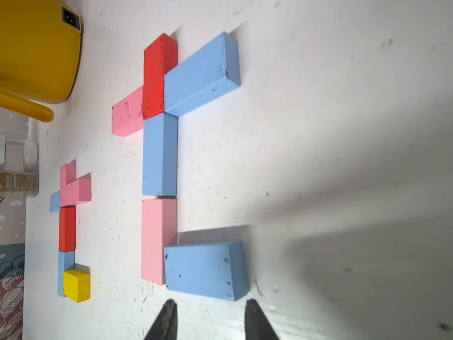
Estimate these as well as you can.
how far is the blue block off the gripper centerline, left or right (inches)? left 0.2
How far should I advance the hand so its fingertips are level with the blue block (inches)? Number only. 1.3
